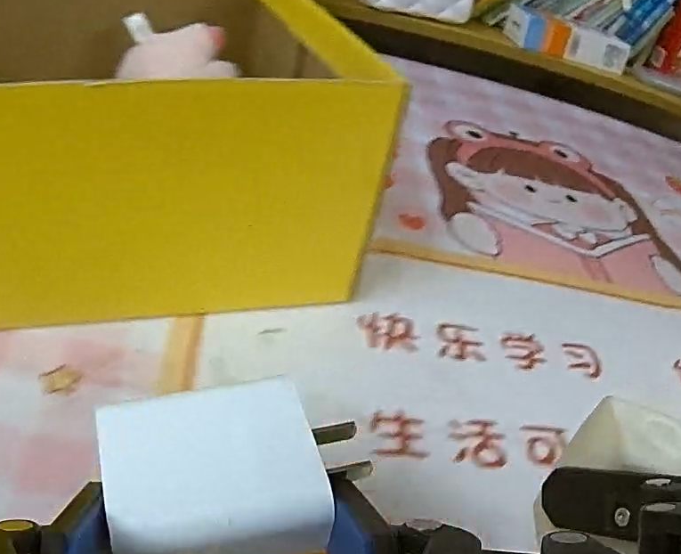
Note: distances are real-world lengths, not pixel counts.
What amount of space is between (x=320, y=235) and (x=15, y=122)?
5.42 inches

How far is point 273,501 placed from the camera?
124mm

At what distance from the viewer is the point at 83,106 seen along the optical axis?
0.695 ft

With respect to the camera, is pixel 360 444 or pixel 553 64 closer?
pixel 360 444

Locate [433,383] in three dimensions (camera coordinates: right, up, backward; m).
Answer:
(0.043, -0.047, -0.297)

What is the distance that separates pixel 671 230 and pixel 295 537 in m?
0.482

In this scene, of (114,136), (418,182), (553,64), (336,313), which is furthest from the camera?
(553,64)

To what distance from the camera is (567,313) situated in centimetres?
36.7

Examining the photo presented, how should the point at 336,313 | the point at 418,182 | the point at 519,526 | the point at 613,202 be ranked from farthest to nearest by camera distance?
the point at 613,202
the point at 418,182
the point at 336,313
the point at 519,526

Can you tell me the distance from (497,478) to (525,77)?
564 millimetres

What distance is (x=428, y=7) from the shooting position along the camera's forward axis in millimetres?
653

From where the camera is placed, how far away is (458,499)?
249mm

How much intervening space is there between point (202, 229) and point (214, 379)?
6.2 centimetres

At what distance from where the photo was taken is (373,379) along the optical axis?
29.0 centimetres

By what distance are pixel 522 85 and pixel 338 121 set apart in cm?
53.7

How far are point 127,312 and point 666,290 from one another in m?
0.347

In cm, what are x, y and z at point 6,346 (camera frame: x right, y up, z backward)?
(-14.0, -2.8, -25.4)

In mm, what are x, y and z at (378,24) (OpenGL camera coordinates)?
(46, 259, -654)

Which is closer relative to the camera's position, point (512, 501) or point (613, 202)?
point (512, 501)

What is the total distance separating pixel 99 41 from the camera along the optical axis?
38.8 centimetres

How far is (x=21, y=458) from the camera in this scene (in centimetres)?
21.5

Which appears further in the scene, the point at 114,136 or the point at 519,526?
the point at 519,526

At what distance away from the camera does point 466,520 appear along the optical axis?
9.52 inches
